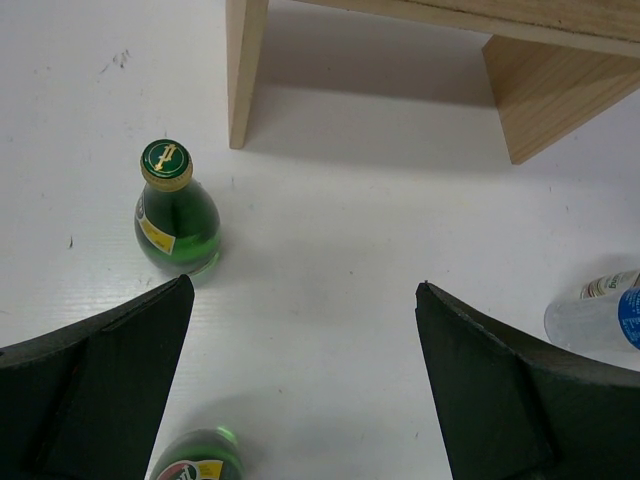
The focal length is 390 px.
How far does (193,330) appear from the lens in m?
0.372

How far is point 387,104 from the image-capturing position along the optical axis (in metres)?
0.513

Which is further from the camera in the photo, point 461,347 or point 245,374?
point 245,374

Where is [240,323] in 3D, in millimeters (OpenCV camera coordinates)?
(-77, 80, 385)

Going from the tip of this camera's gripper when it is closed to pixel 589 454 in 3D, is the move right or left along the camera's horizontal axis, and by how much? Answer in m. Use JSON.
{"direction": "right", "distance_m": 0.046}

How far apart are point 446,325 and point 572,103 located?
46.8 centimetres

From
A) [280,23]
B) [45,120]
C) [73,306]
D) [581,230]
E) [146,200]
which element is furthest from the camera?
[581,230]

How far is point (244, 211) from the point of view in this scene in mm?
419

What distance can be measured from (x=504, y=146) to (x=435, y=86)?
129mm

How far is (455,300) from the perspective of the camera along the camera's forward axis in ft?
0.393

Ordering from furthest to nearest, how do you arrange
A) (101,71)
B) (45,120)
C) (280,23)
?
(280,23), (101,71), (45,120)

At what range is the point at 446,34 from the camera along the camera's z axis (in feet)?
1.909

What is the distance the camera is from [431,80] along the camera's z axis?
0.547 metres

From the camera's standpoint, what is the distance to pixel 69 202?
374mm

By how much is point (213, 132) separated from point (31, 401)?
15.87 inches

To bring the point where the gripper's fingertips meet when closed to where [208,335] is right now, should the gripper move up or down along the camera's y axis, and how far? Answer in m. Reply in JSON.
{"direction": "down", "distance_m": 0.071}

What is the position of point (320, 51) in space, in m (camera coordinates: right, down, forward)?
(0.003, -0.249, 0.508)

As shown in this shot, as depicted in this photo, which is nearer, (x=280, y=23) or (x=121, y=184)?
(x=121, y=184)

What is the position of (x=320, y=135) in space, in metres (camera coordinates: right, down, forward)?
(0.002, -0.129, 0.471)

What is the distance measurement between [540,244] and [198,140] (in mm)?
449

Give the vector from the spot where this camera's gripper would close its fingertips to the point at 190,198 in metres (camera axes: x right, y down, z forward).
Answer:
(-0.080, -0.047, 0.112)

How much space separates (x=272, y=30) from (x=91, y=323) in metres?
0.496

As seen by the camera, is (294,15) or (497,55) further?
(497,55)

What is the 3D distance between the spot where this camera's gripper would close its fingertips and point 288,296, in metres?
0.260

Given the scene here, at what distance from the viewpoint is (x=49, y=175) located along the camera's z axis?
1.234 feet

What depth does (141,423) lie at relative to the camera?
0.358ft

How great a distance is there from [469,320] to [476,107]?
0.534m
